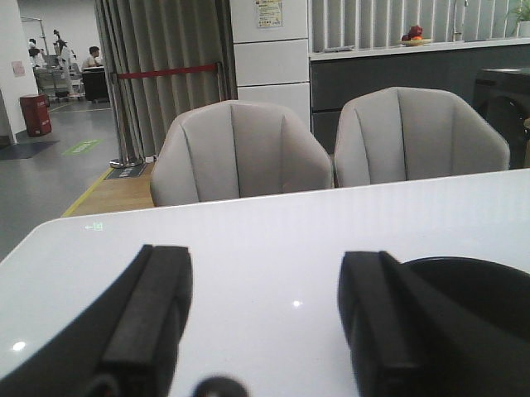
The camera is 0.33 meters above the table.
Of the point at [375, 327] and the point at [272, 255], the point at [272, 255] is lower.
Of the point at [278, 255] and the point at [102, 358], the point at [102, 358] is higher.
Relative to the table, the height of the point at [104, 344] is 0.28 meters.
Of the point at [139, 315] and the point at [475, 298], the point at [475, 298] is lower.
